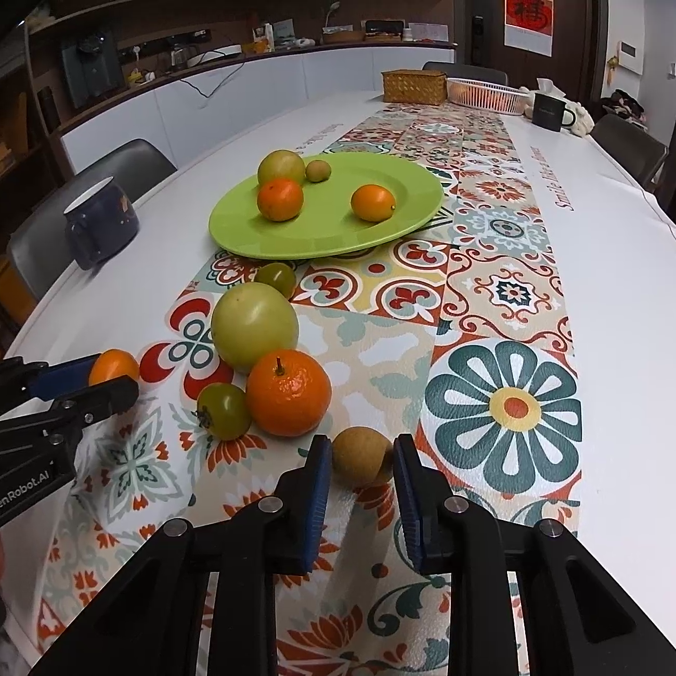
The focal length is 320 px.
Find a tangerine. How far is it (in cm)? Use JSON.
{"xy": [289, 388], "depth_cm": 13.2}
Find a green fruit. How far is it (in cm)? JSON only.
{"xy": [254, 322], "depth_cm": 14.8}
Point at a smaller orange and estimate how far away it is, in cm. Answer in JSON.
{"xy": [280, 198], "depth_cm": 23.8}
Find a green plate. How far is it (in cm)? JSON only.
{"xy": [326, 229], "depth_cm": 24.7}
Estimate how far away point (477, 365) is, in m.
0.169
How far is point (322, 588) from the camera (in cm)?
10.9
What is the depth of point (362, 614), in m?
0.102
